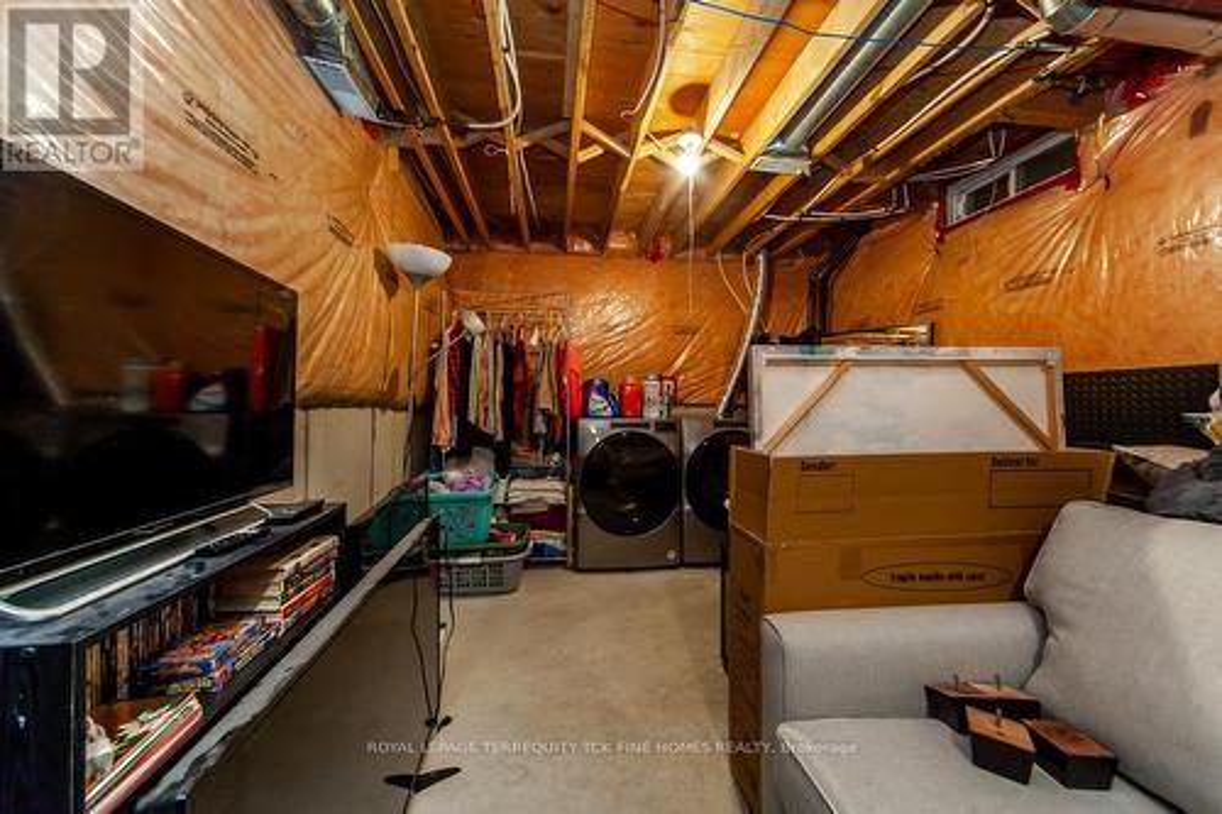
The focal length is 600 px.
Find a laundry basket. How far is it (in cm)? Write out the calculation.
Pixel: (482, 570)
Endpoints: (438, 580), (529, 553)
Apparent span = √((529 − 438)² + (580 − 553)²) = 95 px
Actual span ≈ 53.5 cm
Distance from the camera = focal length × actual span / apparent span = 600 × 53.5 / 95 = 337.9 cm
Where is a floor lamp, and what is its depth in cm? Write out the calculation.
Pixel: (419, 277)
Endpoints: (406, 477), (419, 245)
Apparent span = √((419 − 406)² + (477 − 245)²) = 232 px
Actual span ≈ 107.2 cm
Distance from the camera = focal length × actual span / apparent span = 600 × 107.2 / 232 = 277.2 cm
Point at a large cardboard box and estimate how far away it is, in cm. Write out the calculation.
Pixel: (881, 543)
Endpoints: (724, 622), (1110, 455)
Apparent span = √((1110 − 724)² + (622 − 455)²) = 421 px
Actual span ≈ 133.2 cm
Distance from the camera = focal length × actual span / apparent span = 600 × 133.2 / 421 = 189.8 cm
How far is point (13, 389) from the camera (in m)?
1.150
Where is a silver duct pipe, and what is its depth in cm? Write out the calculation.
Pixel: (746, 333)
Endpoints: (724, 416), (766, 250)
Apparent span = √((766 − 724)² + (416 − 250)²) = 171 px
Actual span ≈ 125.0 cm
Distance from the camera = focal length × actual span / apparent span = 600 × 125.0 / 171 = 438.6 cm
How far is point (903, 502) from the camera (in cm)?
189.3
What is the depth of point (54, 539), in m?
1.208
